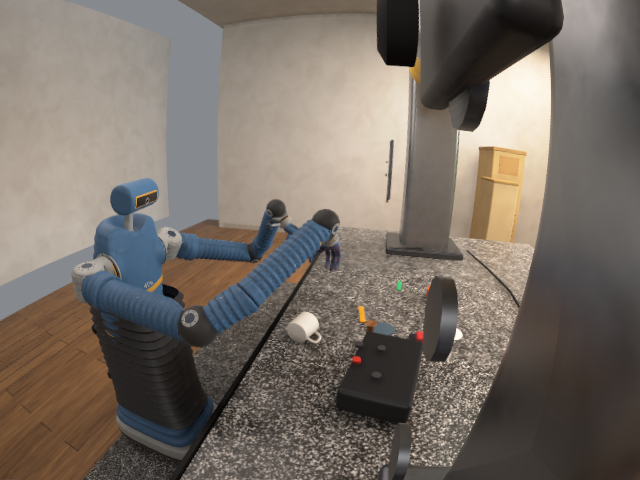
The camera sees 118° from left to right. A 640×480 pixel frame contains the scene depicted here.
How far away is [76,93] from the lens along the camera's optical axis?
356.0 cm

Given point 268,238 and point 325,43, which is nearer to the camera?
point 268,238

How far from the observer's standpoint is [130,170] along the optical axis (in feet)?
17.213

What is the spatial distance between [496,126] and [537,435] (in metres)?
5.442

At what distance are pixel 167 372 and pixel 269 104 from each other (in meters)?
4.895

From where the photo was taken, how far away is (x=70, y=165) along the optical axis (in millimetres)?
3781

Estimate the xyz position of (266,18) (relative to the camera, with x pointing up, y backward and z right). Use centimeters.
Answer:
(400.5, -458.9, -96.7)

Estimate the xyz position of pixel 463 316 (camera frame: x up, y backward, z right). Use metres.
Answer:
(-0.336, -1.242, 0.631)

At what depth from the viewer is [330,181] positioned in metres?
5.236

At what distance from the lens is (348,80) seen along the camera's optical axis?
4697mm

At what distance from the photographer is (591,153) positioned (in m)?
0.173

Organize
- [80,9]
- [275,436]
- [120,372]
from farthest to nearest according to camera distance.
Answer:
[80,9] → [120,372] → [275,436]

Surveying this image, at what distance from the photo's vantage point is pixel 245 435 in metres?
0.649

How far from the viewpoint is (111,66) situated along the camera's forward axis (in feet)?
13.553

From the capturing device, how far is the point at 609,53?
0.127 meters

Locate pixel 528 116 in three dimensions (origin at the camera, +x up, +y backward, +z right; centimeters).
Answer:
(211.5, -421.0, 357.0)

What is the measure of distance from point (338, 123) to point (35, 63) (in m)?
5.020

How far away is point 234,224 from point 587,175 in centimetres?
593.5

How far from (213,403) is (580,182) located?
186.3 cm

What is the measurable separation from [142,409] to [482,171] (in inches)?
196.91

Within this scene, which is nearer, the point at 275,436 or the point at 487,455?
the point at 487,455

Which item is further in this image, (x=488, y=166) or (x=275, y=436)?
(x=488, y=166)

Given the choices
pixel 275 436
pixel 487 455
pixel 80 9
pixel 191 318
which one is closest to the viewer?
pixel 487 455
